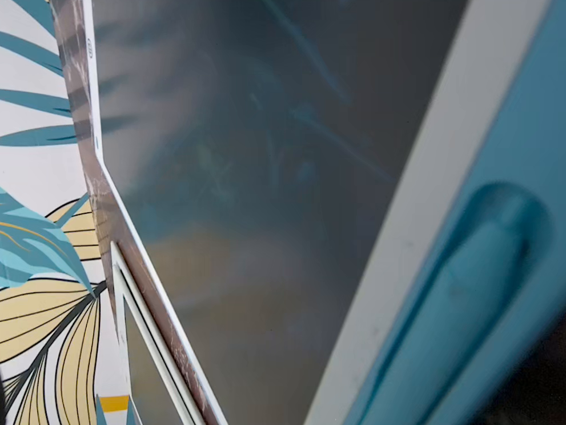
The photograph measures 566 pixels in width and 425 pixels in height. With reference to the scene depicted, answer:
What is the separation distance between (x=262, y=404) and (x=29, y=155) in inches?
15.28

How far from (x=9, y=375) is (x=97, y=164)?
0.276 metres

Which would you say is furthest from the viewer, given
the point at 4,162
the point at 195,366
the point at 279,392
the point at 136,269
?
the point at 4,162

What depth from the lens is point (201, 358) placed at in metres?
0.202

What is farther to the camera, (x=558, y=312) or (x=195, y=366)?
(x=195, y=366)

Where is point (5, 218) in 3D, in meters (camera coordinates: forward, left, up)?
(0.385, 0.316, -0.010)

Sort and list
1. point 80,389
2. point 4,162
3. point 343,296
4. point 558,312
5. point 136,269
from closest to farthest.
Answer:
point 558,312
point 343,296
point 136,269
point 4,162
point 80,389

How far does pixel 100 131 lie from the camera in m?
0.266

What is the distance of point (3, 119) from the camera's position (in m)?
0.368

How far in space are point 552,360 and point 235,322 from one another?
0.330 ft

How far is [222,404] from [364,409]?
0.333ft

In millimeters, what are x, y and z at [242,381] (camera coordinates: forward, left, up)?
(167, 19, -64)

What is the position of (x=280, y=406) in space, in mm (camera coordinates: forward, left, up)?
(144, 3, -61)

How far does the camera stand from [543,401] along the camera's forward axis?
87 mm

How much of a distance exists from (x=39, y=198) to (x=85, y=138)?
0.403 feet

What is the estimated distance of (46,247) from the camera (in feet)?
1.367

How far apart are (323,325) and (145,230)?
15.2cm

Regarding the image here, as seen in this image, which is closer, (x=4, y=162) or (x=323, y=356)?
(x=323, y=356)

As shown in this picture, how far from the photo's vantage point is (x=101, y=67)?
0.228 meters

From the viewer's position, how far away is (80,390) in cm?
46.4

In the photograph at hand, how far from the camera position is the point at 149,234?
0.228 m

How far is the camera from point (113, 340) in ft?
1.581

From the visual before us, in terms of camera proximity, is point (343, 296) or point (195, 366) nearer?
point (343, 296)
